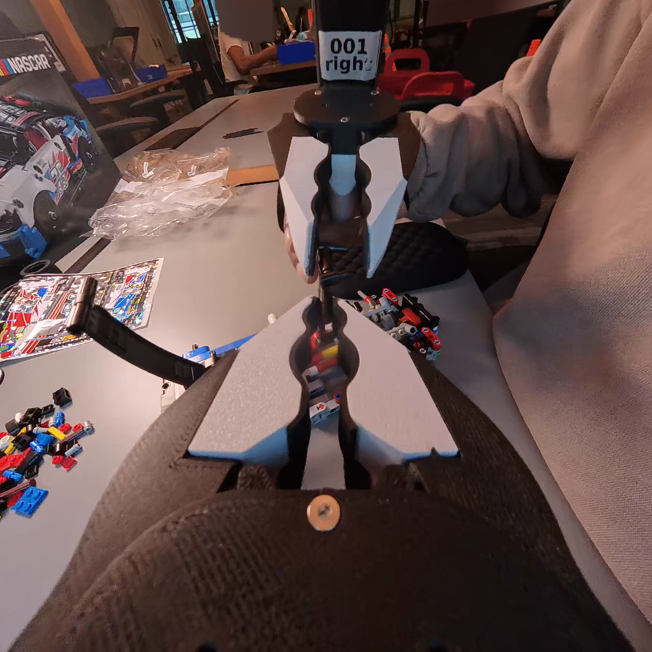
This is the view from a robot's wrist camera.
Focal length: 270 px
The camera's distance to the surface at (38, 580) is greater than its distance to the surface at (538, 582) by 137 millimetres.
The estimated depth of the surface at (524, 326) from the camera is 208 millimetres.
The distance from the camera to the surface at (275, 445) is 67 millimetres.
